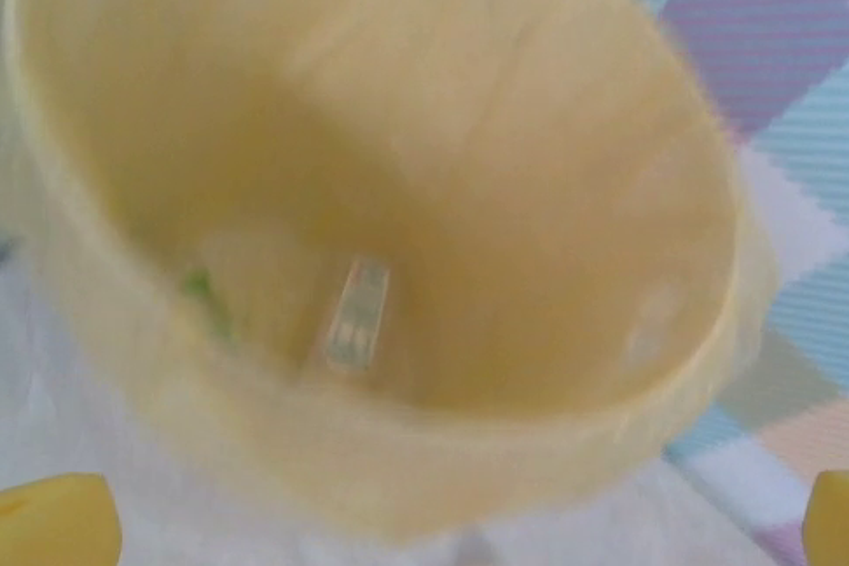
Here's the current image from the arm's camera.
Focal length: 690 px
- Looking down from my wrist, is the pale yellow bag near (353, 168) off to my left? True or false?
- True.
- Advance the TCP 70 cm along its approach direction: would it remain short of the pale yellow bag near (353, 168)? True or false?
- False.
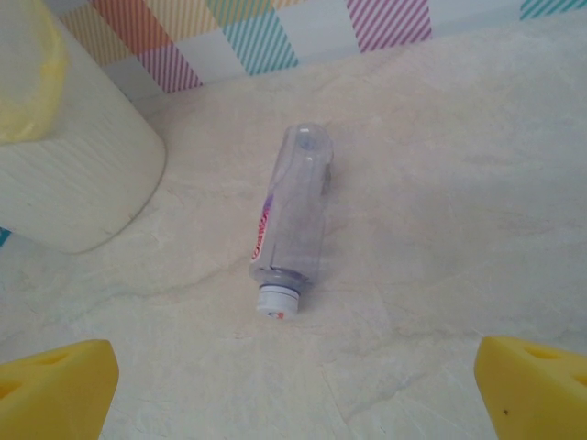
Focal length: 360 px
- Looking down from my wrist, is the white cap near (278, 302) off to my left? True or false?
- True.
- Advance the TCP 9.5 cm along its approach direction: would it remain short of the white cap near (278, 302)? True or false?
- True.
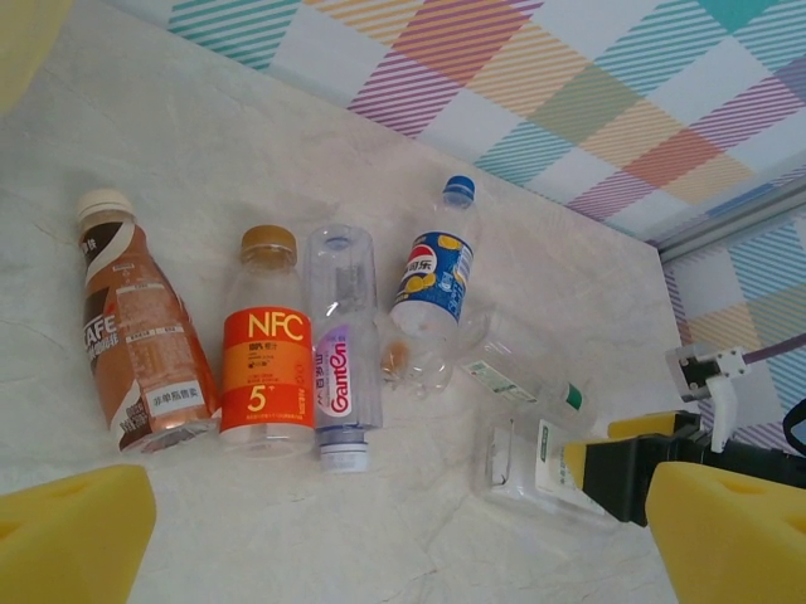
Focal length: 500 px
- Looking down from my wrist, is the orange-label bottle near (267, 339) off to my left? True or false?
- True.
- Advance the TCP 40 cm along its approach direction: would it remain short of the orange-label bottle near (267, 339)? True or false?
- False.
